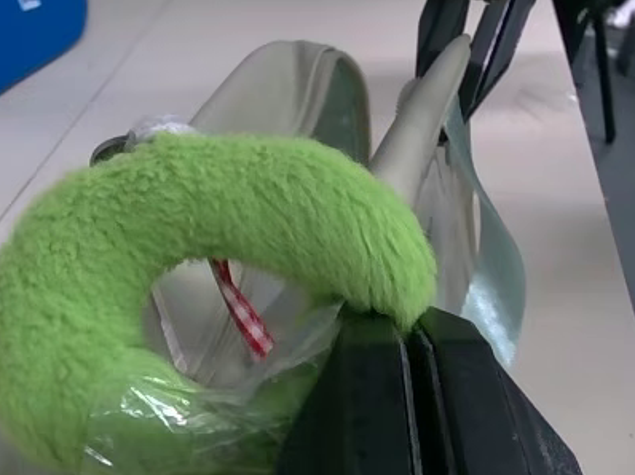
**Question:** When you look at this photo, can you tell me which of the two, the point at (203,180) or the point at (618,400), is positioned farther away from the camera that took it?
[A] the point at (618,400)
[B] the point at (203,180)
**Answer:** [A] the point at (618,400)

**Question:** From the viewpoint of this shot, is the point at (138,279) under 20 cm away?
[A] Yes
[B] No
**Answer:** [A] Yes

**Question:** Which is more close to camera, the point at (230,247) or the point at (345,62)?
[A] the point at (230,247)
[B] the point at (345,62)
**Answer:** [A] the point at (230,247)

**Question:** distance camera the point at (382,372)
[A] 7.1 cm
[B] 13.8 cm
**Answer:** [A] 7.1 cm

**Question:** Along the viewing direction, how far away is the point at (82,274)?
[A] 4.3 cm
[B] 8.7 cm
**Answer:** [B] 8.7 cm

**Question:** Report the point-to-point distance between the point at (618,400) and the point at (203,180).
[A] 12.6 cm
[B] 25.6 cm
**Answer:** [B] 25.6 cm

